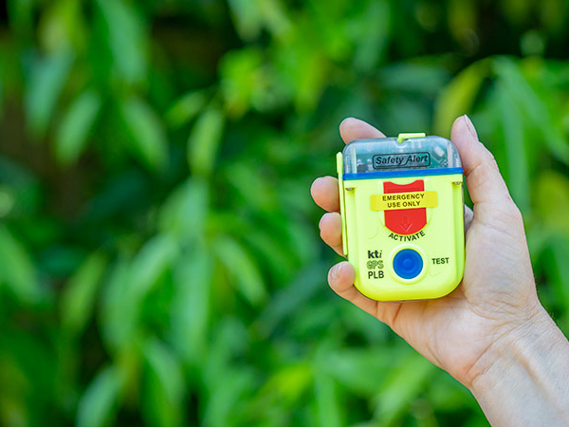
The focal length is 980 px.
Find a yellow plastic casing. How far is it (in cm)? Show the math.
Position in the image: (386, 242)
Endpoints: (340, 208), (462, 267)
Size in pixels = √((462 - 340)² + (267 - 208)²) = 136 px
Physical size ≈ 7.9 cm
Distance from the camera = focal length × physical size / size in pixels = 980 × 7.9 / 136 = 56.9 cm
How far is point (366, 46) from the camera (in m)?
0.872
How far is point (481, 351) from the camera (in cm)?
57.8
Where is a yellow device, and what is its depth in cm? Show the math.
Position in the image: (403, 215)
Endpoints: (394, 138), (411, 299)
Size in pixels = √((411 - 394)² + (299 - 138)²) = 162 px
Physical size ≈ 9.6 cm
Distance from the camera = focal length × physical size / size in pixels = 980 × 9.6 / 162 = 58.1 cm
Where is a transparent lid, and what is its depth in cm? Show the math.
Position in the image: (399, 155)
Endpoints: (342, 157), (457, 152)
Size in pixels = √((457 - 342)² + (157 - 152)²) = 115 px
Physical size ≈ 6.8 cm
Distance from the camera = focal length × physical size / size in pixels = 980 × 6.8 / 115 = 57.9 cm
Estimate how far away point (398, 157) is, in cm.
58.3
